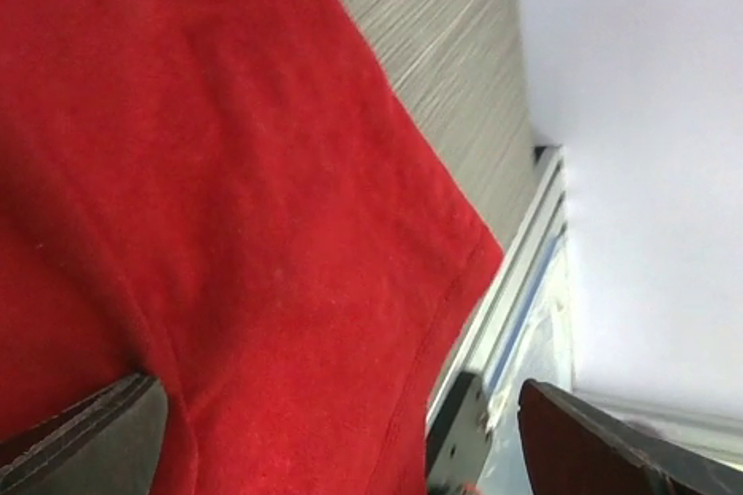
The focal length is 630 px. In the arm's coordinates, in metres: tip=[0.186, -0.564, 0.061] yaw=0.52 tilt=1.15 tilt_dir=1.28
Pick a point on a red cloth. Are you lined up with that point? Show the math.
Red cloth: pixel (132, 152)
Going straight down, the gripper lands at: (239, 372)
Offset right in the picture ≈ -0.027 m
Offset up in the picture ≈ 0.055 m
Picture right, in the arm's axes = (cos(yaw), sin(yaw)) = (cos(0.52), sin(0.52)) = (0.868, 0.497)
Picture up, in the arm's axes = (-sin(yaw), cos(yaw)) = (-0.497, 0.868)
Move = offset right × picture right + offset up × picture up = -0.027 × (0.868, 0.497) + 0.055 × (-0.497, 0.868) = (-0.051, 0.034) m
Goal = tip + move = (0.186, -0.564) + (-0.051, 0.034) = (0.135, -0.530) m
Distance to move = √((-0.051)² + 0.034²) = 0.061 m
Lined up (within 0.02 m)? 0.061 ≥ 0.02, so no
